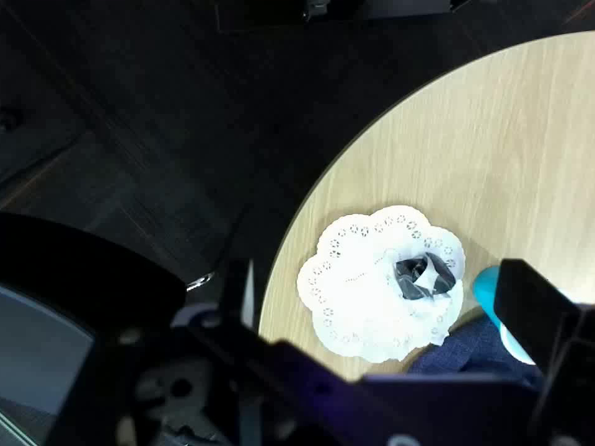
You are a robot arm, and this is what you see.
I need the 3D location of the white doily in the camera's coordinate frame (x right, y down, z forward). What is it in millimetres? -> (121, 144, 640)
